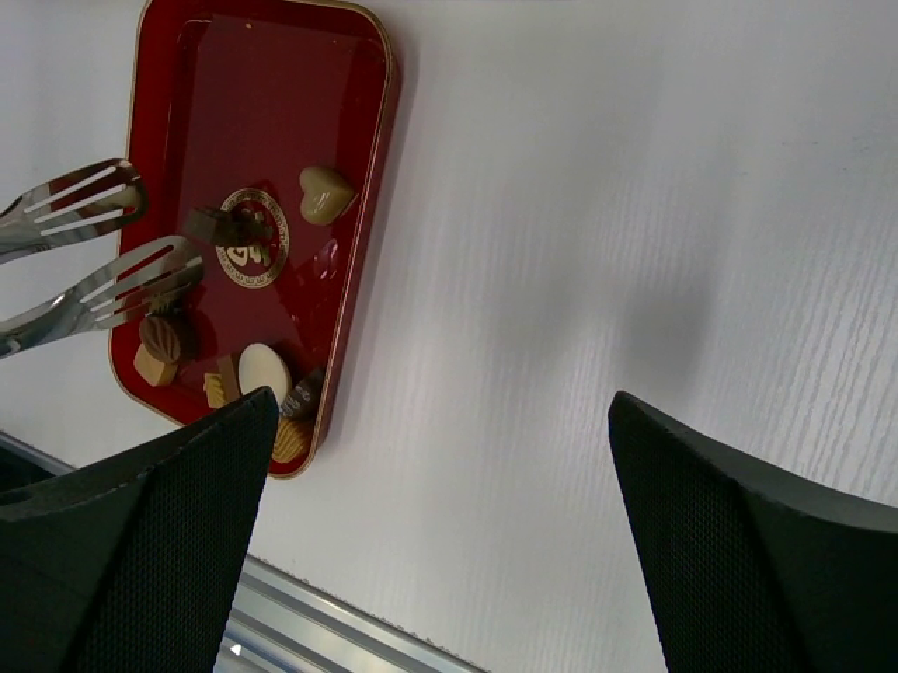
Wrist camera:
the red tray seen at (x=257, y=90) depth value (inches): 11.5
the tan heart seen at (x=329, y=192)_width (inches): 1.0
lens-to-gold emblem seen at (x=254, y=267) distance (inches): 12.2
